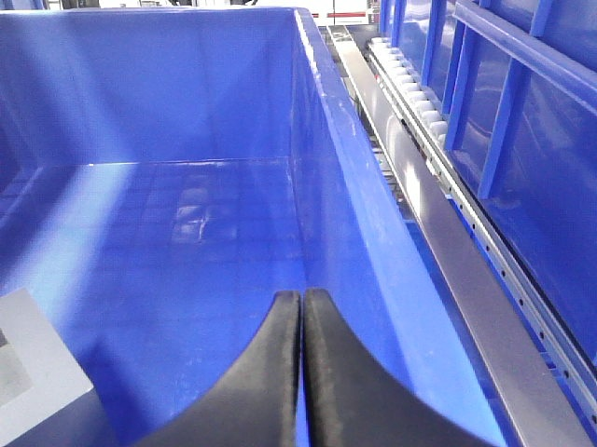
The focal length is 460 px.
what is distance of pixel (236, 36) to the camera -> about 0.470 metres
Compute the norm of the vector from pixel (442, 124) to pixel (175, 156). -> about 0.358 metres
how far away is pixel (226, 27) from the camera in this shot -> about 0.465 metres
